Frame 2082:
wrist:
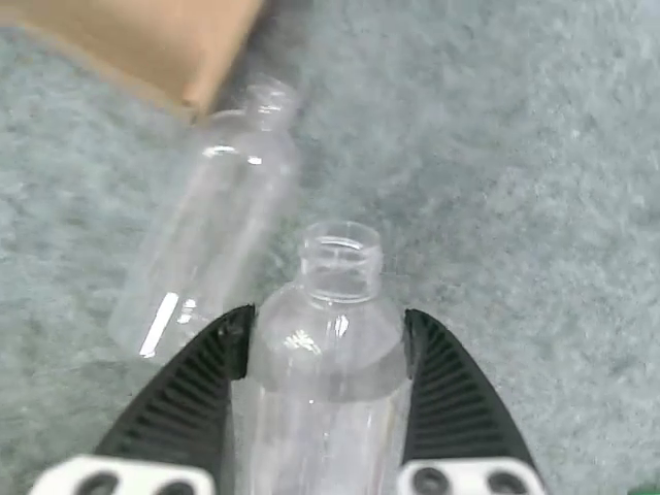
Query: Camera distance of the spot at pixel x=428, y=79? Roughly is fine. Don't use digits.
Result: eight inches
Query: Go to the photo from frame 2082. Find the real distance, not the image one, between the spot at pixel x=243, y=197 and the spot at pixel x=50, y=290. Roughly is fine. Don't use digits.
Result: three inches
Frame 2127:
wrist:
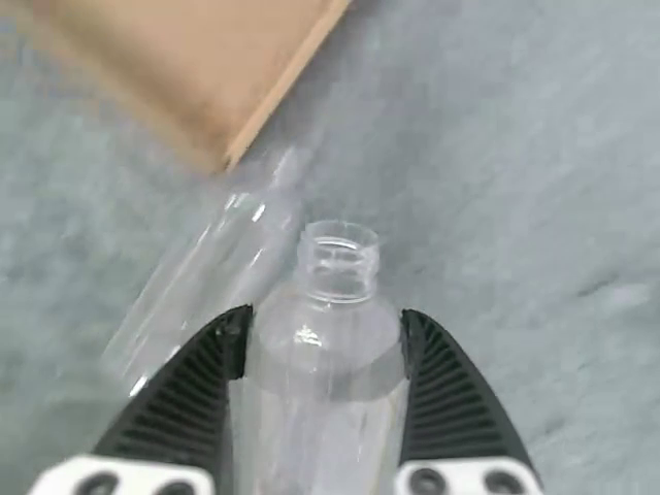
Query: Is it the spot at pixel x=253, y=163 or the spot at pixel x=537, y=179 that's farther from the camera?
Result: the spot at pixel x=537, y=179
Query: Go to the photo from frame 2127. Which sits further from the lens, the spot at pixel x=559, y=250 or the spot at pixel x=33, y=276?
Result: the spot at pixel x=559, y=250
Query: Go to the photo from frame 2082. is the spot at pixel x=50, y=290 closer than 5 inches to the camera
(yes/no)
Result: no
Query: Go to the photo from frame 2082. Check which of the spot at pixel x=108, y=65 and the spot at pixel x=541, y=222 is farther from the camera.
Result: the spot at pixel x=541, y=222
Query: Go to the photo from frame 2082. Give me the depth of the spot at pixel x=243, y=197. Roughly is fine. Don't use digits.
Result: eight inches
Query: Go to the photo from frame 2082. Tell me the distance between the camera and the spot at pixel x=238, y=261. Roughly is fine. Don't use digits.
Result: eight inches
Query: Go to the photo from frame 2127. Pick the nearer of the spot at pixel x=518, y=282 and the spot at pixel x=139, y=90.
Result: the spot at pixel x=139, y=90
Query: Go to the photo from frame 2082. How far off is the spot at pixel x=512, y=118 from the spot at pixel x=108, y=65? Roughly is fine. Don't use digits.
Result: seven inches
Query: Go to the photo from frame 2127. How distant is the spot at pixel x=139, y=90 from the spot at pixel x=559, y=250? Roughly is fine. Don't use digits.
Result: nine inches
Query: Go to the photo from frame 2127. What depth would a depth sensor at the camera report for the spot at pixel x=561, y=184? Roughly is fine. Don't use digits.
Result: eleven inches
